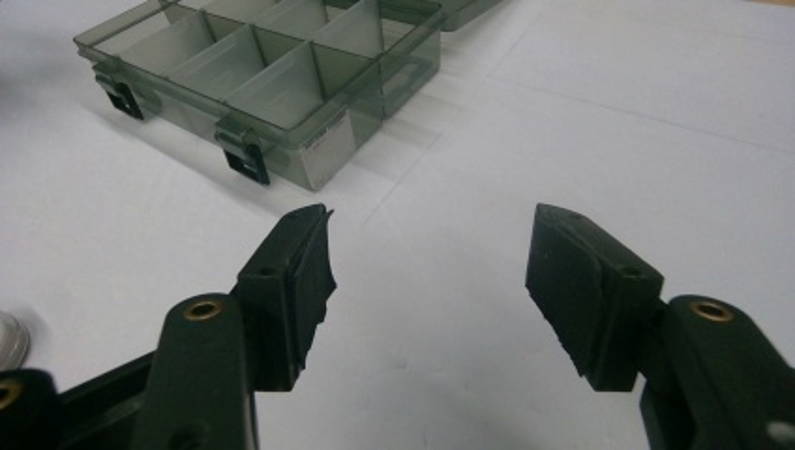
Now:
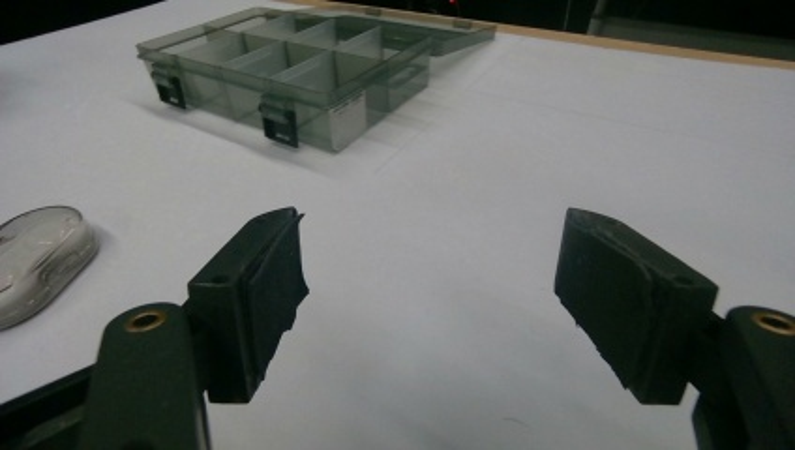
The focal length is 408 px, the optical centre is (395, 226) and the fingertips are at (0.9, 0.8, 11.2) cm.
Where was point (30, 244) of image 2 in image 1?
out of view
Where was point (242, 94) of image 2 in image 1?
[198, 115]
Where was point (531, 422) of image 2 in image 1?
out of view
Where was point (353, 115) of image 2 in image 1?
[334, 141]
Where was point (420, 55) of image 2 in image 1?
[427, 38]
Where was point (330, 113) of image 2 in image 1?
[301, 151]
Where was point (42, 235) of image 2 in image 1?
out of view
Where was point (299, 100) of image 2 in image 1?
[260, 133]
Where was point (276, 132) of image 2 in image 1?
[242, 163]
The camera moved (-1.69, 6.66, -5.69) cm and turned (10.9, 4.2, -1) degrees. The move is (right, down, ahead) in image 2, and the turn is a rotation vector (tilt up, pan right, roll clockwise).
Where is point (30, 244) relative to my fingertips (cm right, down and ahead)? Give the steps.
In image 1: out of view, so can't triangulate
Estimated depth ≈ 18.4 cm
Right of the camera = (x − centre x) × depth ÷ focal length = (30 − 395) × 18.4 ÷ 408 = -16.5 cm
Down from the camera = (y − centre y) × depth ÷ focal length = (244 − 226) × 18.4 ÷ 408 = 0.8 cm
From the fingertips = (right, down, depth) − fingertips = (-16.5, 0.8, 18.4) − (0.9, 0.8, 11.2) = (-17.4, 0.0, 7.2) cm
Between the fingers? no
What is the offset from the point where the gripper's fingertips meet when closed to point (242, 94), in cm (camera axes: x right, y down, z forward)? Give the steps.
In image 1: (198, 115)
Lens distortion: small
With the camera's turn undone = (198, 115) rotated by (-10.9, -4.2, 1) degrees = (169, 189)
Parallax in y = 189 − 94 = 95 px
Pixels from centre = 189 − 226 = -37 px
Depth = (focal length × move down − pixels from centre × move ahead) ÷ parallax = (408 × 6.66 − (-37) × (-5.69)) ÷ 95 = (2717.28 − 210.53) ÷ 95 = 2506.75 ÷ 95 = 26.4 cm
Right of the camera = (x − centre x) × depth ÷ focal length = (242 − 395) × 26.4 ÷ 408 = -9.9 cm
Down from the camera = (y − centre y) × depth ÷ focal length = (94 − 226) × 26.4 ÷ 408 = -8.5 cm
From the fingertips = (right, down, depth) − fingertips = (-9.9, -8.5, 26.4) − (0.9, 0.8, 11.2) = (-10.8, -9.3, 15.2) cm
Between the fingers? no
